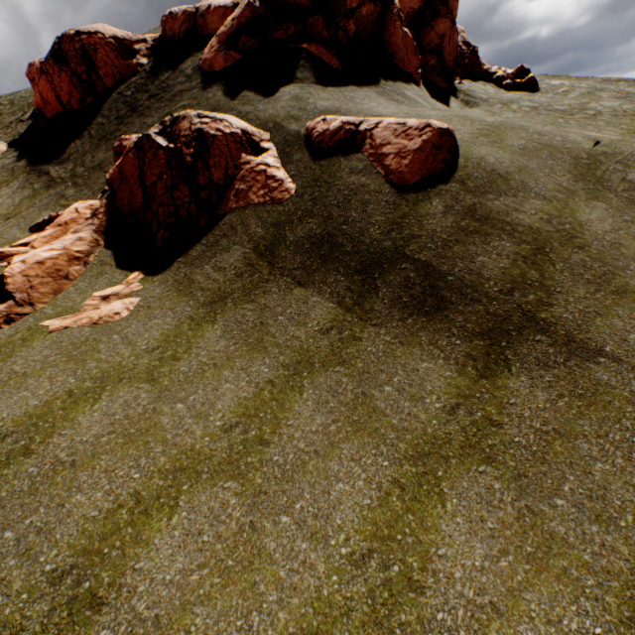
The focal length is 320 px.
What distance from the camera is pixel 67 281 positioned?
983cm

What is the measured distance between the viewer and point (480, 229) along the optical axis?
8312 millimetres

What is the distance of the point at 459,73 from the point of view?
81.4ft

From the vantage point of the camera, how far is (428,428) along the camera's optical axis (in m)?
5.92

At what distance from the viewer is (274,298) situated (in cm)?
849

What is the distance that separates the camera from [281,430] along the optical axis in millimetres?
6098

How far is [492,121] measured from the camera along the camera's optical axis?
12.7m

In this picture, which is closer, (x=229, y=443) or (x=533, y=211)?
(x=229, y=443)

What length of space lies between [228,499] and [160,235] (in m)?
8.53

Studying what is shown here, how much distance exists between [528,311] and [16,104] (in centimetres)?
3521

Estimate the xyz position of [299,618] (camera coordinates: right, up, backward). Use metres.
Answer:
(-0.24, -3.92, -4.14)

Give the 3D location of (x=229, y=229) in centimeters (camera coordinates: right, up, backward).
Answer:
(-279, 279, -1009)

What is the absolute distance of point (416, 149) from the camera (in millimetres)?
9383

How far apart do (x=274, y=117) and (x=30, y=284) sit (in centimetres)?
982

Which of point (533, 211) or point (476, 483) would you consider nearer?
point (476, 483)

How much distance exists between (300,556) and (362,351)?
154 inches

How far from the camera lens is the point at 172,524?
4957mm

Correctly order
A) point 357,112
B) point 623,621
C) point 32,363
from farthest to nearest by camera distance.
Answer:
point 357,112 > point 32,363 > point 623,621

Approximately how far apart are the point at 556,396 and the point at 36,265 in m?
13.7

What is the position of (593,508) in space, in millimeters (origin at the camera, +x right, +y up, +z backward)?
(4260, -2944, -4895)

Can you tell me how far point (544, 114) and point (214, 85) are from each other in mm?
18868

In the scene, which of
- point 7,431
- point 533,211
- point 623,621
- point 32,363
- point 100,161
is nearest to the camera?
point 623,621

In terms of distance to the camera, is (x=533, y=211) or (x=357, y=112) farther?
(x=357, y=112)
